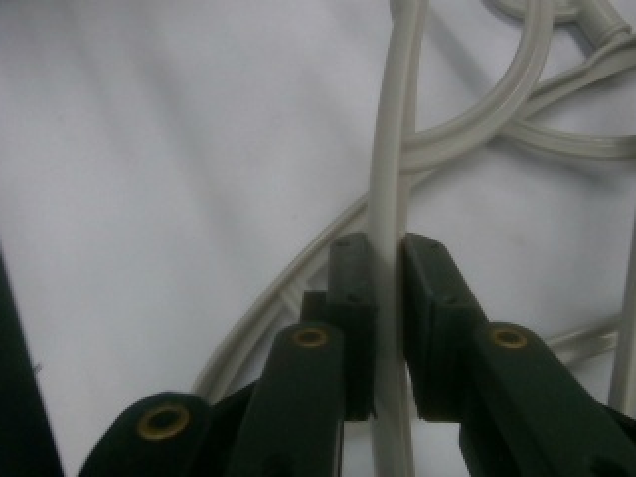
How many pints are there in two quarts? four pints
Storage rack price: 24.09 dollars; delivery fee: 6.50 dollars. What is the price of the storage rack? 24.09 dollars
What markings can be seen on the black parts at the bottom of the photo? small gold-coloured rings
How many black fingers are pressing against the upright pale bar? Two
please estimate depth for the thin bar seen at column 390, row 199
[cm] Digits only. 10.1
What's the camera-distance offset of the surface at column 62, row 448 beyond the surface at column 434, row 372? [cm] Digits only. 10.5
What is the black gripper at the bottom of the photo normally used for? grabbing and holding things
